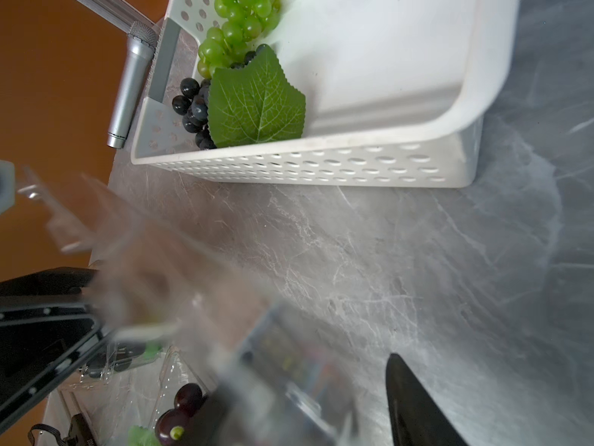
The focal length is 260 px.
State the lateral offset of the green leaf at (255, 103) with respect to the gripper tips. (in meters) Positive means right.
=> -0.047
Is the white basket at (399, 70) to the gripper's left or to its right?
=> right
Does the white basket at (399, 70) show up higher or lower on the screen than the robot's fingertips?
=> higher
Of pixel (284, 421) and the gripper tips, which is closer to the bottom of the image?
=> pixel (284, 421)
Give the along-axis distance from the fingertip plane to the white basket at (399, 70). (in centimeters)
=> 14.9
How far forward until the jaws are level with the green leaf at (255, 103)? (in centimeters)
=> 13.6
